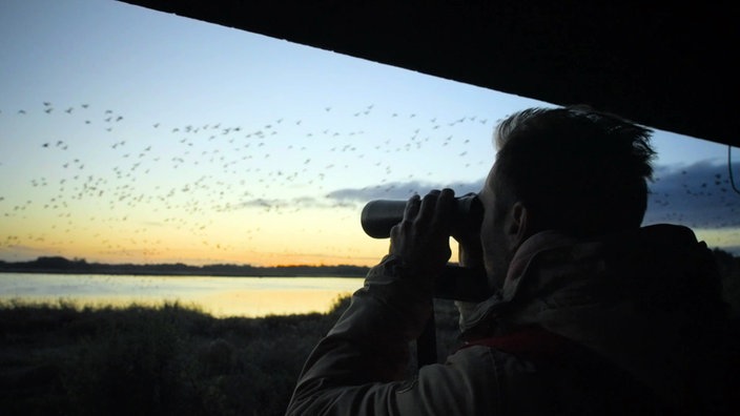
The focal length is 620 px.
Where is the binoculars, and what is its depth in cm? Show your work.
Position in the image: (452, 274)
Endpoints: (375, 200), (489, 289)
Size in the image = √((489 − 375)² + (289 − 200)²) = 145 px
Physical size ≈ 15.6 cm
Distance from the camera = focal length × physical size / size in the image = 620 × 15.6 / 145 = 66.7 cm
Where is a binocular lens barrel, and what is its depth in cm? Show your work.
Position in the image: (395, 209)
Endpoints: (360, 220), (480, 206)
Size in the image = √((480 − 360)² + (220 − 206)²) = 121 px
Physical size ≈ 14.8 cm
Distance from the camera = focal length × physical size / size in the image = 620 × 14.8 / 121 = 75.8 cm
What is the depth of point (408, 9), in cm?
93.9
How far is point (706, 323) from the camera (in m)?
0.481
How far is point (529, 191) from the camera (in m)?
0.585
